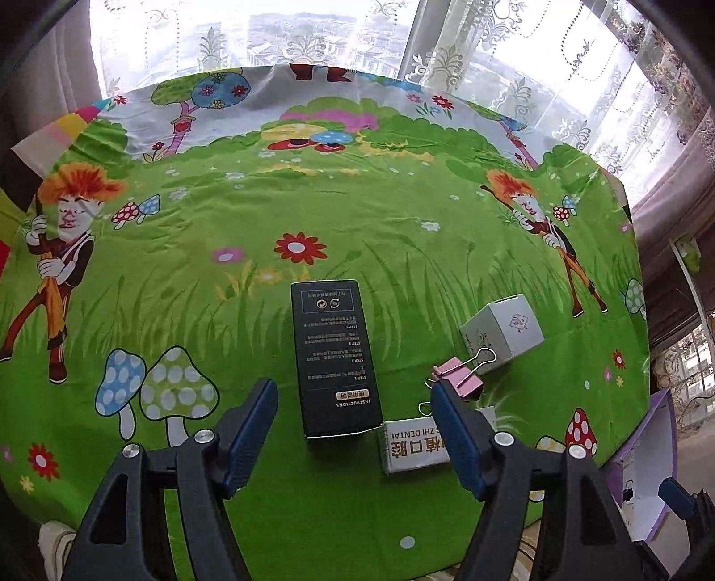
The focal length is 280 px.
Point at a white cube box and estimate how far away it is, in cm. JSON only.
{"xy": [503, 331], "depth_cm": 15.8}
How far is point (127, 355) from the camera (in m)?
0.15
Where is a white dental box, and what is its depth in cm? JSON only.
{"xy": [411, 447], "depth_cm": 14.2}
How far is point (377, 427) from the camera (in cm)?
12.4
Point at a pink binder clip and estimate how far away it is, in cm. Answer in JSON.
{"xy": [460, 380], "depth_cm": 16.0}
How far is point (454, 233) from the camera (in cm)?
25.6
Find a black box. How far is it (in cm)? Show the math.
Position in the image: (335, 358)
Endpoints: (296, 362), (371, 353)
Span in the image = √((371 − 296)² + (362 − 353)²) = 76 px
True span ≈ 3.8 cm
Depth = focal length × true span / span in the image = 280 × 3.8 / 76 = 14.0 cm
